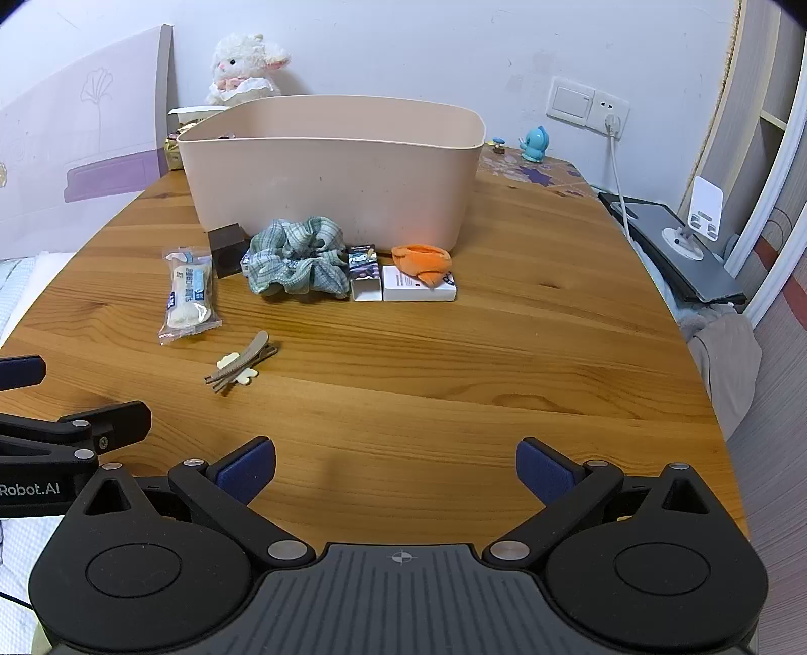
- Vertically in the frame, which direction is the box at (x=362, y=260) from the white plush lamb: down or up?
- Down
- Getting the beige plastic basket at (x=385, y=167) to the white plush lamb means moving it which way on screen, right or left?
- Left
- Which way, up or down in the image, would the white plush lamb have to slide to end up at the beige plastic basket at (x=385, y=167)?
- Down
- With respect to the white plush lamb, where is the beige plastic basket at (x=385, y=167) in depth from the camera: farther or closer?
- Closer
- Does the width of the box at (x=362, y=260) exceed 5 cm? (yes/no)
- No
